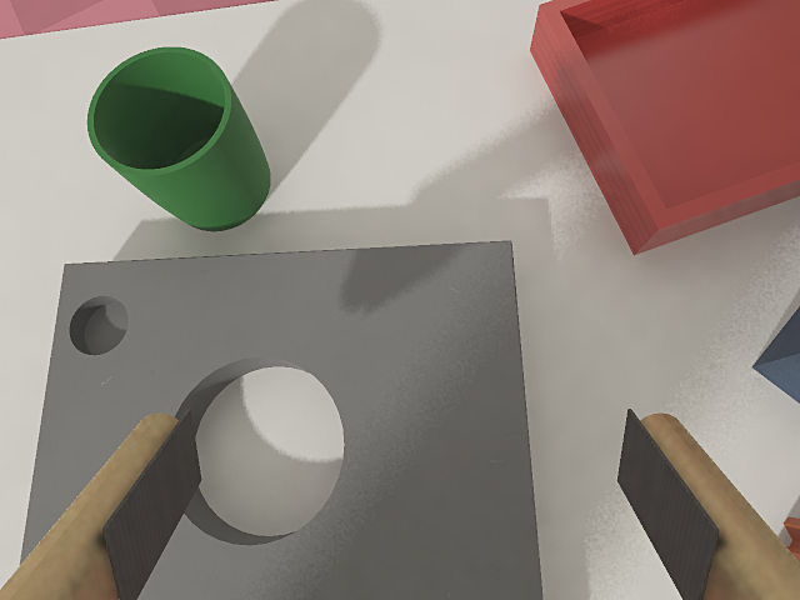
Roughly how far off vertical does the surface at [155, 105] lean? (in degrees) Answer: 2 degrees
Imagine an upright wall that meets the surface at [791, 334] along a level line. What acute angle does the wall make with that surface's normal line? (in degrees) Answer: 90 degrees
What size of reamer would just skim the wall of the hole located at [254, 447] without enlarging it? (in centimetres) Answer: 5.0 centimetres
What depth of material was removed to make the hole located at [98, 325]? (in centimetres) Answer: 0.7 centimetres
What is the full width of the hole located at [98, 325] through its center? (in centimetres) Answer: 1.8 centimetres
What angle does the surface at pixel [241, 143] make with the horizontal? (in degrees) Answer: 89 degrees
